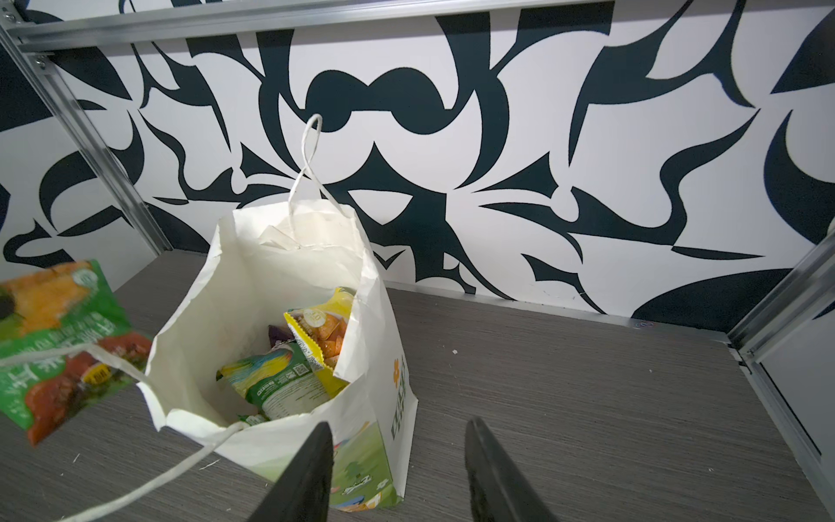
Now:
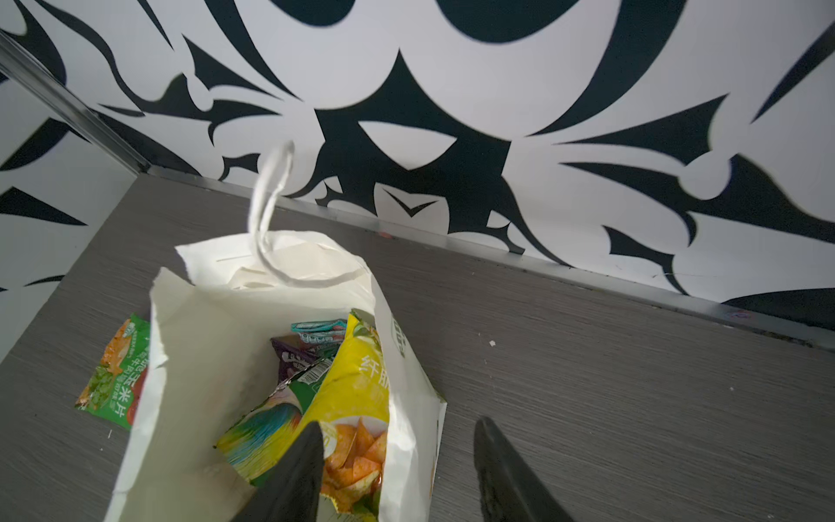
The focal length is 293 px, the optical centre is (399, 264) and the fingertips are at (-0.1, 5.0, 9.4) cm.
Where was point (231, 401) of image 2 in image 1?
[234, 354]
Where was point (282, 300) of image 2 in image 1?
[289, 268]
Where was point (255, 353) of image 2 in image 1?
[257, 328]
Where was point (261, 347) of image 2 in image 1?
[261, 326]
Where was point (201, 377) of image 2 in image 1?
[221, 314]
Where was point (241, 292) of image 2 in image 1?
[264, 250]
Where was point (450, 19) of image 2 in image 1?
[400, 124]
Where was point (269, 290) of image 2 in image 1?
[283, 253]
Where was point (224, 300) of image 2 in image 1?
[250, 258]
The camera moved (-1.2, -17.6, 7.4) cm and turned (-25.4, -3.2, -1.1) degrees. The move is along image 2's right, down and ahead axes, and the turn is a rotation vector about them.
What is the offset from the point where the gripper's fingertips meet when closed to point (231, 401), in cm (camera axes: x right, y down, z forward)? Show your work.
Same point in image 1: (234, 354)
Lens distortion: small
Without the rotation = (234, 354) rotated by (25.4, 3.2, 1.1) degrees = (259, 218)
Shift in y = 218 - 401 = -183 px
Pixels from centre = 218 - 264 = -46 px
Depth = (focal length * move down - pixels from centre * move ahead) / shift = (293 * (-17.6) - (-46) * 7.4) / (-183) = (-5156.8 - (-340.4)) / (-183) = -4816.4 / (-183) = 26.3 cm
Right of the camera: about -15.0 cm
Down from the camera: about 11.5 cm
From the fingertips = (right, down, depth) - fingertips = (-15.0, 11.5, 26.3) - (-0.1, 5.0, 9.4) = (-14.9, 6.5, 16.9) cm
Between the fingers? no
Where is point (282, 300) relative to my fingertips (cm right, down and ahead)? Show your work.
Same point in image 1: (289, 268)
Lens distortion: small
Without the rotation = (289, 268) rotated by (25.4, 3.2, 1.1) degrees = (299, 129)
Shift in y = 129 - 300 = -171 px
Pixels from centre = 129 - 264 = -135 px
Depth = (focal length * move down - pixels from centre * move ahead) / shift = (293 * (-17.6) - (-135) * 7.4) / (-171) = (-5156.8 - (-999)) / (-171) = -4157.8 / (-171) = 24.3 cm
Right of the camera: about -9.7 cm
Down from the camera: about 2.8 cm
From the fingertips = (right, down, depth) - fingertips = (-9.7, 2.8, 24.3) - (-0.1, 5.0, 9.4) = (-9.6, -2.2, 14.9) cm
Between the fingers? no
